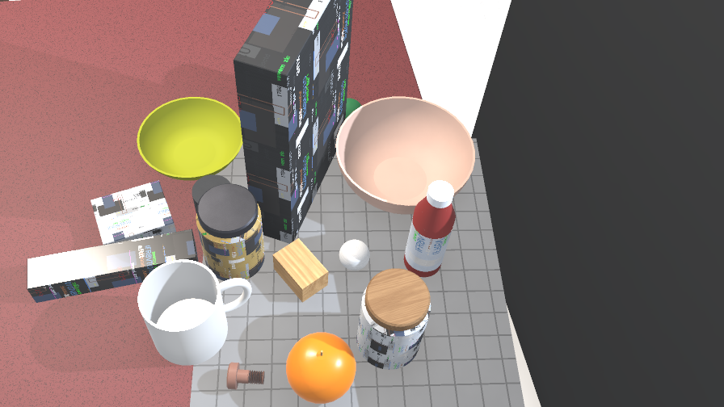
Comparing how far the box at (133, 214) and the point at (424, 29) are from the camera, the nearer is the box at (133, 214).
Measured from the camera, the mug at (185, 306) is 0.883m away.
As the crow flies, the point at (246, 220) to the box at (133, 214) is 0.192m.
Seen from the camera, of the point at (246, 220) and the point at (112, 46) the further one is the point at (112, 46).
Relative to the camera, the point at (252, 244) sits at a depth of 0.854m.
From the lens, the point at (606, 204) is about 1.134m away.
